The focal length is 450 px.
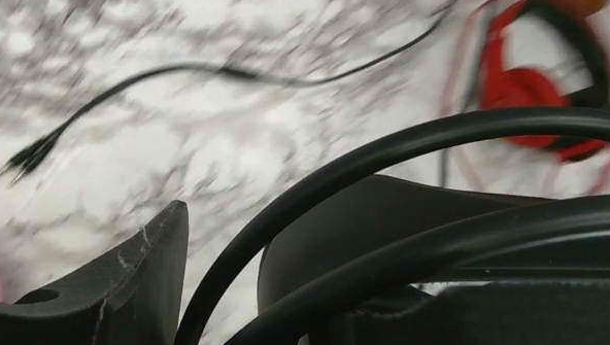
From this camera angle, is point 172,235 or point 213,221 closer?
point 172,235

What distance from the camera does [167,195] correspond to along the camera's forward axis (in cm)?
38.3

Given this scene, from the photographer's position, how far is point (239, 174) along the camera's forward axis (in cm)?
41.0

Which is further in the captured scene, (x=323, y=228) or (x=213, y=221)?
(x=213, y=221)

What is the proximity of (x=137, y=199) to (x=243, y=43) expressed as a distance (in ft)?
0.569

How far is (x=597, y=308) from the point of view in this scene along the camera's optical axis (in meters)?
0.037

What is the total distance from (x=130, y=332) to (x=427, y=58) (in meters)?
0.479

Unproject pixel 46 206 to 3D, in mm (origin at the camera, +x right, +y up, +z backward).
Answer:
(-210, -28, -344)

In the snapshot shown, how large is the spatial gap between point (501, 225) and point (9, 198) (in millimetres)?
372

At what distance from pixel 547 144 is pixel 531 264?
0.524m

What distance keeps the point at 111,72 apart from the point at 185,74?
6.4 centimetres

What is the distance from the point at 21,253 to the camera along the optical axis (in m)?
0.336

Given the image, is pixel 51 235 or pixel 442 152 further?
pixel 442 152

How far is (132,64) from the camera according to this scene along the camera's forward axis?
0.373 meters

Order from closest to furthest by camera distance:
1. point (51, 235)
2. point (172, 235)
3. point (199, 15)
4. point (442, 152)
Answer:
point (172, 235) → point (51, 235) → point (199, 15) → point (442, 152)

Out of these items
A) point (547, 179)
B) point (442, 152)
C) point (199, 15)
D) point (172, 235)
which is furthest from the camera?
point (547, 179)

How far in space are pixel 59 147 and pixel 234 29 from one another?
188 millimetres

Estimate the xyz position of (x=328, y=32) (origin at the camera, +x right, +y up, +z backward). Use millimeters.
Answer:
(23, 142, -450)

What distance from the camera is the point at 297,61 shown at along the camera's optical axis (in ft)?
1.429

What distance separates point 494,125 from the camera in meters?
0.091

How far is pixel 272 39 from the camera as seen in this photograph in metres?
0.426

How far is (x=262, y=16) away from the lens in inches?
16.60

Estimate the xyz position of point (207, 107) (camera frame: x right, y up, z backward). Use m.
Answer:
(-0.089, 0.059, -0.399)
